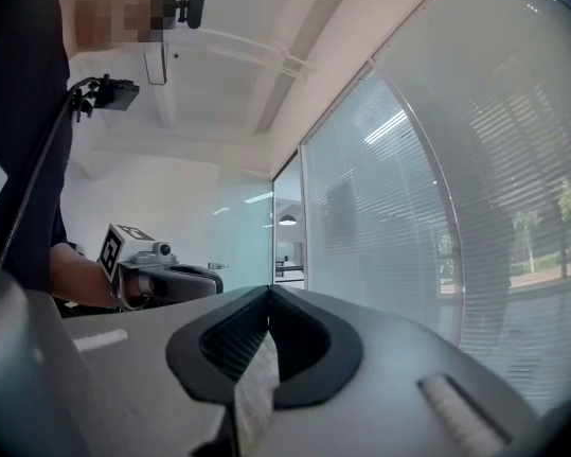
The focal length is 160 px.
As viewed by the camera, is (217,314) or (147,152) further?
(147,152)

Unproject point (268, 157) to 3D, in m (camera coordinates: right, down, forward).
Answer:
(-0.257, -1.107, 2.343)

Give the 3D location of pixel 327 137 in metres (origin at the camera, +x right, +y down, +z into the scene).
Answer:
(0.351, -0.715, 1.143)

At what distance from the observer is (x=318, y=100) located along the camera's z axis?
118.6 centimetres

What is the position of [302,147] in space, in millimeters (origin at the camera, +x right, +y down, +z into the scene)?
(180, -798, 1480)

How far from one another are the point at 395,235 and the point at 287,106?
203.2 cm

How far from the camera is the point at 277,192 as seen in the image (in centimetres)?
220.1

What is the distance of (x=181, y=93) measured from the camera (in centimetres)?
148.9

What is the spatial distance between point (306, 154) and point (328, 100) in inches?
20.62

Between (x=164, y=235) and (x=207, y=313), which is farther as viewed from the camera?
(x=164, y=235)

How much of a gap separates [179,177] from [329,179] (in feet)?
5.663

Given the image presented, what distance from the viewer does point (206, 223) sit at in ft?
5.651

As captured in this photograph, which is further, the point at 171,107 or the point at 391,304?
the point at 171,107

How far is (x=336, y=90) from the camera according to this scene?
971mm

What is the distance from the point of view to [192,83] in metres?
1.395

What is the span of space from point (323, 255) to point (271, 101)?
2.197m

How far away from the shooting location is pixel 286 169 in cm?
195.0

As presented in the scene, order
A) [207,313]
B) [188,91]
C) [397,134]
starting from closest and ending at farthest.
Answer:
[207,313]
[397,134]
[188,91]

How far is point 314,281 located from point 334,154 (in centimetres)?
97.2

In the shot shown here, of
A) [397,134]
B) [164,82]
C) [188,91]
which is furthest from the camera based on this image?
[188,91]

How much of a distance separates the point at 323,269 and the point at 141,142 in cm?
275.2

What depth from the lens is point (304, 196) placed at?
142.2 cm

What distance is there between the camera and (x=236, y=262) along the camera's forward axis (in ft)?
5.959
